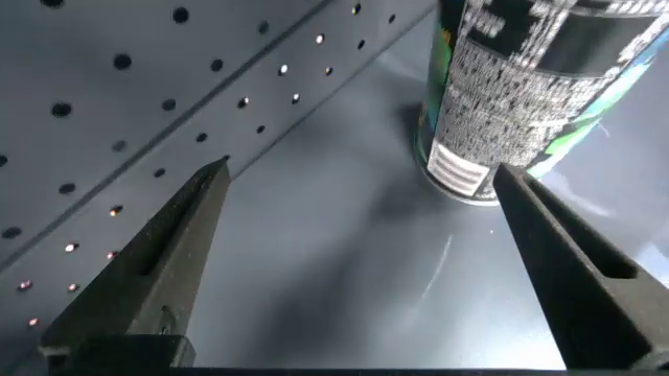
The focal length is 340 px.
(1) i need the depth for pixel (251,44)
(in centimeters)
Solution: 13.9 centimeters
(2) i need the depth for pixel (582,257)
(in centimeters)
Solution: 8.1 centimeters
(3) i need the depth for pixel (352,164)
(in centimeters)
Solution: 18.7 centimeters
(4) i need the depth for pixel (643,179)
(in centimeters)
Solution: 16.7 centimeters
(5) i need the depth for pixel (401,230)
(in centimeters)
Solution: 17.2 centimeters
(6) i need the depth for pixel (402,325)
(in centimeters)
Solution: 15.8 centimeters
